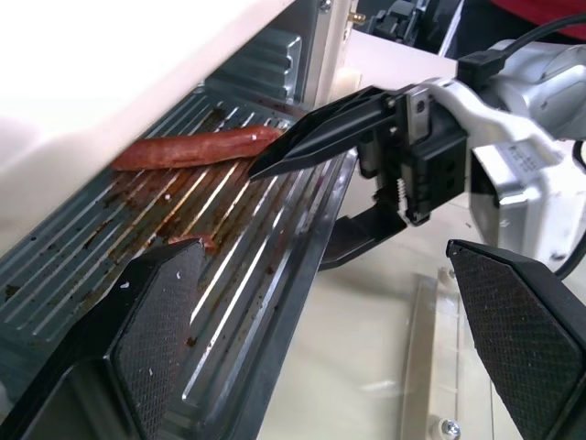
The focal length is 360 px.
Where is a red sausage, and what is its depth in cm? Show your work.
Position in the image: (178, 151)
Edges: (195, 134), (199, 165)
Apparent size = sqrt((199 - 195)^2 + (165 - 134)^2) = 31 px
Actual size ≈ 2.0 cm
Distance = focal length * actual size / apparent size = 360 * 2.0 / 31 = 23.2 cm
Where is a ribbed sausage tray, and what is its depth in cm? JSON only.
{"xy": [269, 225], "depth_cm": 21.0}
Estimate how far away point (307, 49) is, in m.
0.251
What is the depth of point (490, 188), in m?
0.149
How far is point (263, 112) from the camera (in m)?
0.280
